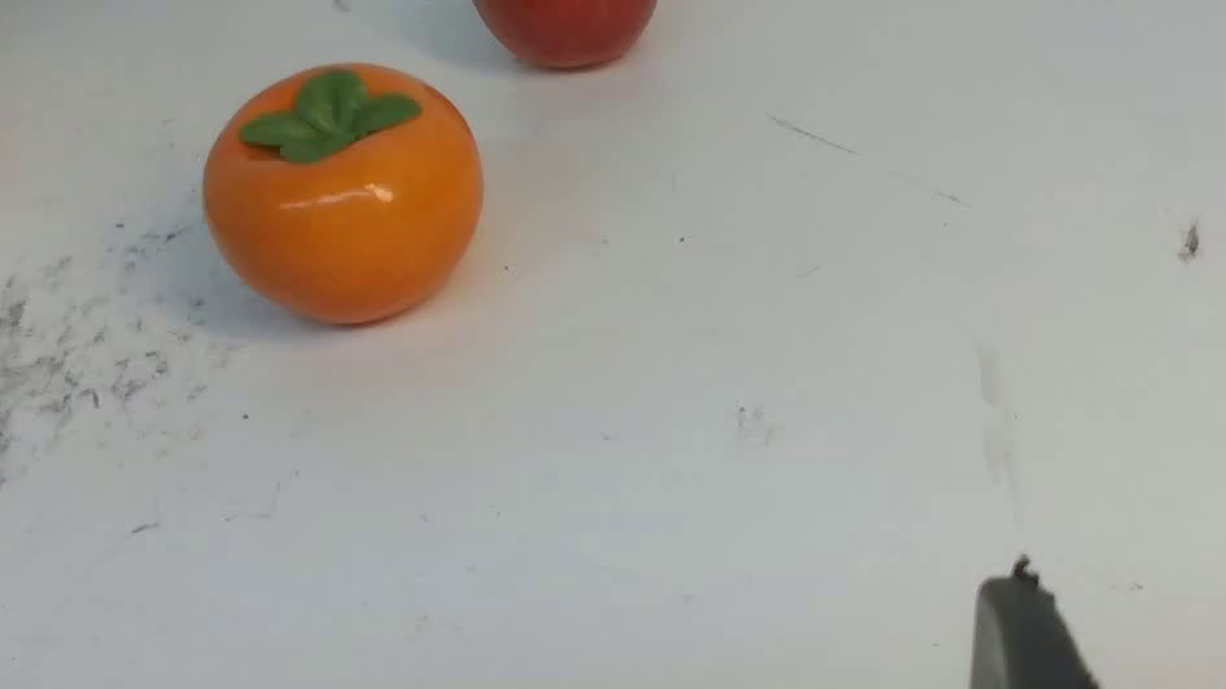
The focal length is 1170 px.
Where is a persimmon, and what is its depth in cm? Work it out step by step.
Position in the image: (343, 174)
Endpoints: (223, 129), (464, 249)
Size in pixels = √((464 − 223)² + (249 − 129)²) = 269 px
Physical size ≈ 8.1 cm
Distance = focal length × physical size ÷ size in pixels = 1170 × 8.1 ÷ 269 = 35.2 cm
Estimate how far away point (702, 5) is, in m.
0.514
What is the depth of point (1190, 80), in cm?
42.6
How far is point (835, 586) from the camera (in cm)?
27.7
